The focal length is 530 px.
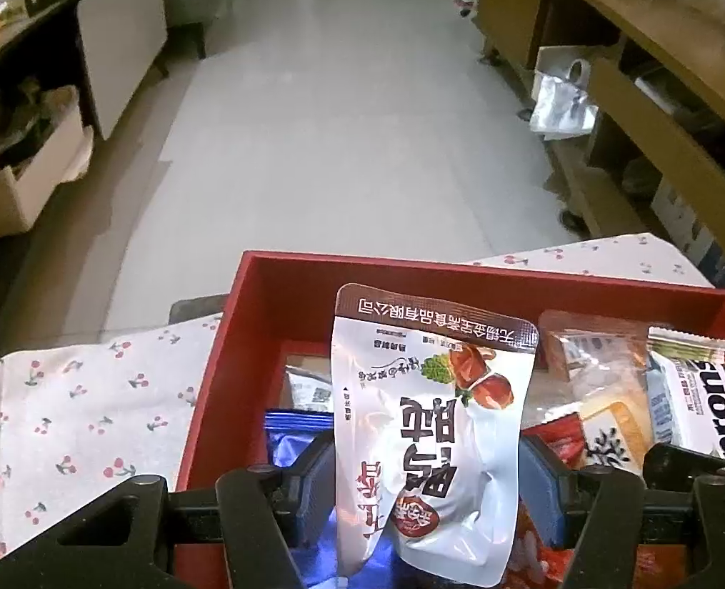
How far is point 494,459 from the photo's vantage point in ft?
0.470

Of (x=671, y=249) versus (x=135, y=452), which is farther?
(x=671, y=249)

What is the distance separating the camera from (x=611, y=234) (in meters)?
0.665

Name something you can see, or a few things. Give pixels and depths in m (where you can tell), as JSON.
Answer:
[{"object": "white pouch", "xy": [431, 434], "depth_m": 0.148}, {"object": "red tray", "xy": [209, 413], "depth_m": 0.213}, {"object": "clear-wrapped pastry", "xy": [602, 384]}, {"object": "small red wrapper", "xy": [563, 438]}, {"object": "blue packet", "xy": [295, 434]}]

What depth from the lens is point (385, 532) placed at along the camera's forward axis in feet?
0.448

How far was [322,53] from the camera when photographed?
1.442 meters

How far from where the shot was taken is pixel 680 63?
449 mm

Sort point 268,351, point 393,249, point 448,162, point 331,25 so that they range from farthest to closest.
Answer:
point 331,25
point 448,162
point 393,249
point 268,351

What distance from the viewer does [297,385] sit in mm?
271

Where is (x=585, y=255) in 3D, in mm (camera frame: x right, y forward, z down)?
(171, 388, -32)

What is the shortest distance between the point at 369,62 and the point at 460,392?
1.417 metres

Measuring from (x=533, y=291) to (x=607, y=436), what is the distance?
0.091 metres

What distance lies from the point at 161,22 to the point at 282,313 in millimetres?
1245

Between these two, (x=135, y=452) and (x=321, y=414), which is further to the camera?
(x=135, y=452)

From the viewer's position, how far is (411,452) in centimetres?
14.5

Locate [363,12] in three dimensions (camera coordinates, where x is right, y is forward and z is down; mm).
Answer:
(-25, 1783, -1036)

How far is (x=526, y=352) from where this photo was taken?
165 millimetres

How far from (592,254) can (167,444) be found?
32.9 centimetres
